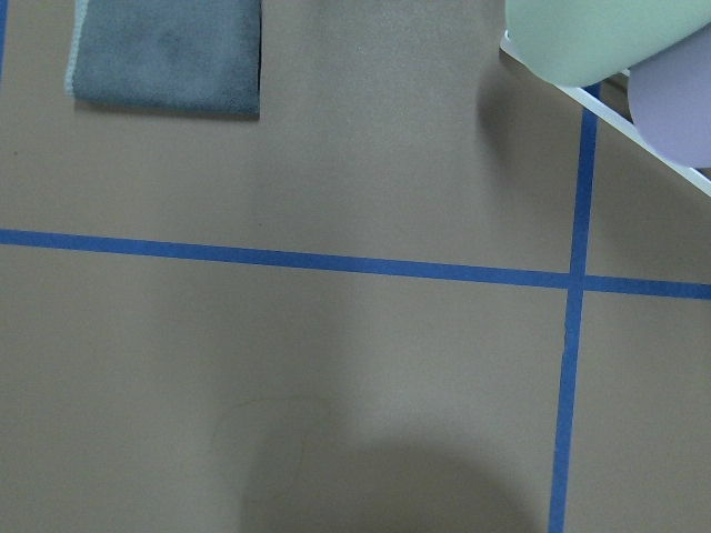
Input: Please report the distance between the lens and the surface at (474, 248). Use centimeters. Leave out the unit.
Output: 33.4
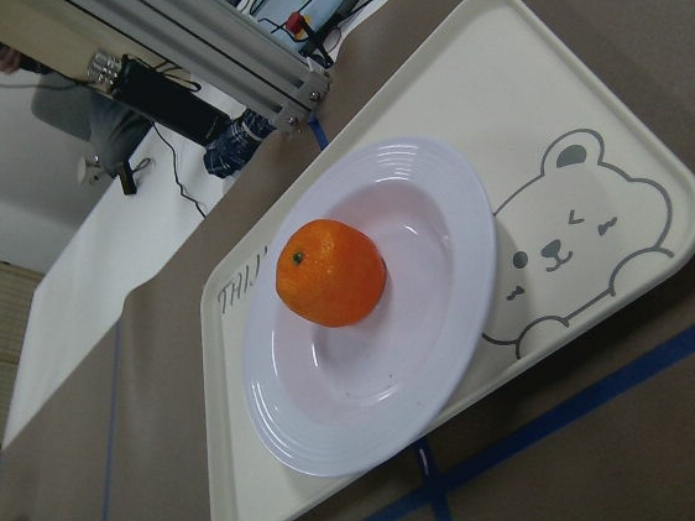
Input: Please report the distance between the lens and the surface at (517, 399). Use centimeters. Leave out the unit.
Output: 28.9
